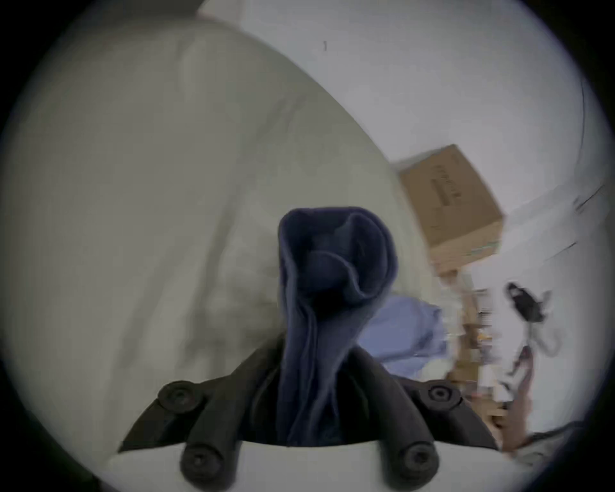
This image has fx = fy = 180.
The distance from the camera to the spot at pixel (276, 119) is 9.7 inches.
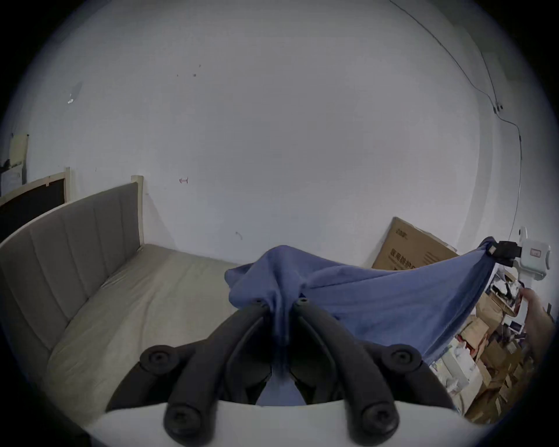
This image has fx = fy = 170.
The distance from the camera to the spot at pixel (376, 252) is 39.8 inches.
